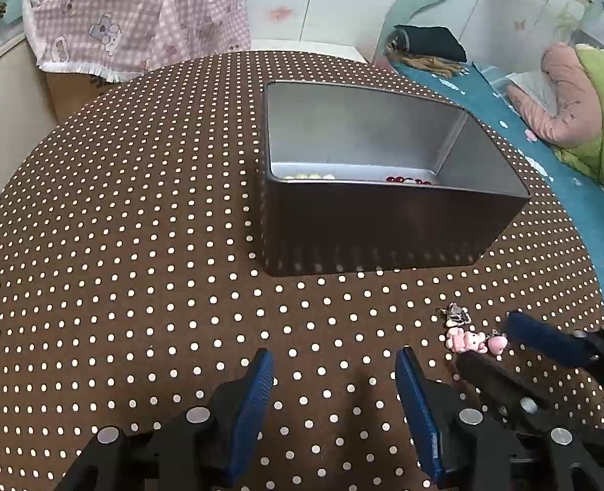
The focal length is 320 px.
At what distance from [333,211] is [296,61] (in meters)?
0.323

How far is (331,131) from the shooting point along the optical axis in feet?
0.685

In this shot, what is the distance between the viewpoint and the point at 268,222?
0.142 meters

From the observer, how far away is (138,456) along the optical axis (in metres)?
0.061

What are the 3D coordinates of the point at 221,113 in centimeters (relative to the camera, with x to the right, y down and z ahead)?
(-7.6, -12.2, 26.9)

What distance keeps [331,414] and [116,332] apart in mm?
118

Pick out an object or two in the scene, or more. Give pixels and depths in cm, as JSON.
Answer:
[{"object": "dark metal tin", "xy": [388, 235], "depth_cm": 15.6}, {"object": "dotted brown round table", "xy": [131, 241], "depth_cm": 17.8}]

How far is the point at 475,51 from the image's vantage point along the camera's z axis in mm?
1324

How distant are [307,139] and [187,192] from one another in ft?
0.294

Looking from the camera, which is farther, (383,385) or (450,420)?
(383,385)

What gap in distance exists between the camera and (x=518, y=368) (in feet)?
0.497

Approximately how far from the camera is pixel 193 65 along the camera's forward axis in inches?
13.22

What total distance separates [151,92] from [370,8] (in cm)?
141.9

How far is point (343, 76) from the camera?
0.351m

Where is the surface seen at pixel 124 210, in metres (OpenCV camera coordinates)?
(-0.121, -0.026, 0.192)

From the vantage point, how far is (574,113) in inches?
33.67

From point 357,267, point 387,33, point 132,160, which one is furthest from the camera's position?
point 387,33

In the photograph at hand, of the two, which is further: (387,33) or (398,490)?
(387,33)
